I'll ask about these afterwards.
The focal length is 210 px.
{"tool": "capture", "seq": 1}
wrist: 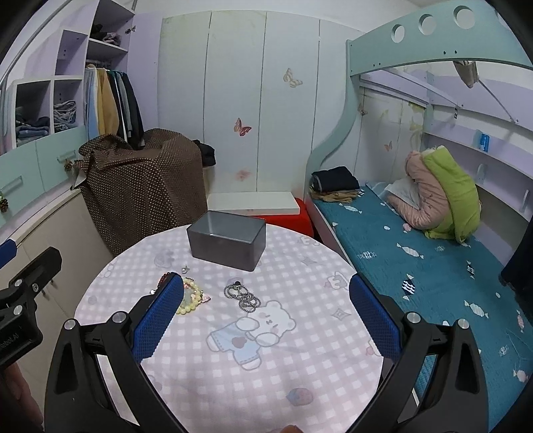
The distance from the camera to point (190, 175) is 38.7 inches.
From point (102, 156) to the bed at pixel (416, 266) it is 62.0 inches.
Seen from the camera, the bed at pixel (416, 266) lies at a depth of 30.3 inches.
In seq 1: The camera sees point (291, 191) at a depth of 63.9 inches.
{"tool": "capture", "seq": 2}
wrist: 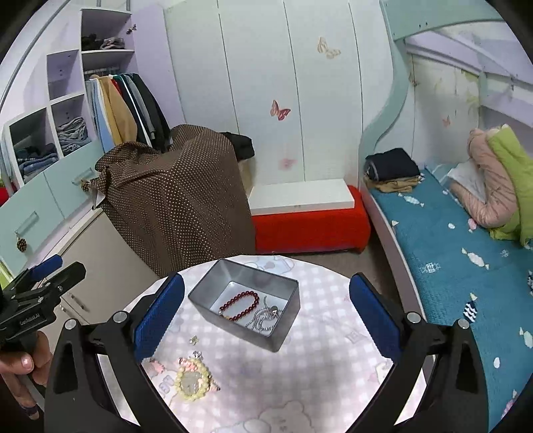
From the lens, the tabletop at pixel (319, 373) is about 8.3 inches away.
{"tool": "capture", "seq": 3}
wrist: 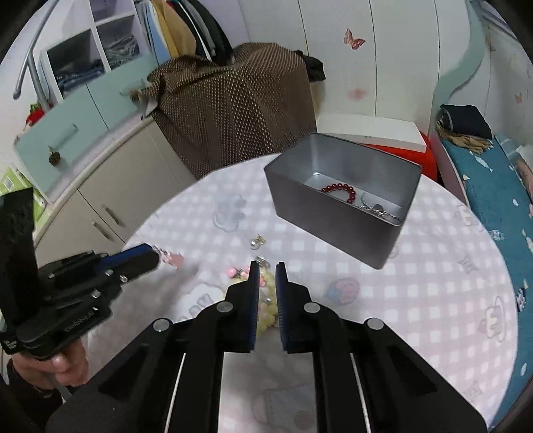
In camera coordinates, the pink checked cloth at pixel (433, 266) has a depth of 6.2 inches.
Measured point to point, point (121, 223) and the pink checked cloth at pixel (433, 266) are 35.3 inches apart.
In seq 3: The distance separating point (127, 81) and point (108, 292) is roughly 36.7 inches.
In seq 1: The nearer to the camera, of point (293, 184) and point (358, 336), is point (358, 336).
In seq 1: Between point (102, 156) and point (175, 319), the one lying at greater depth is point (102, 156).
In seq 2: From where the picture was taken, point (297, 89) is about 41.2 inches away.
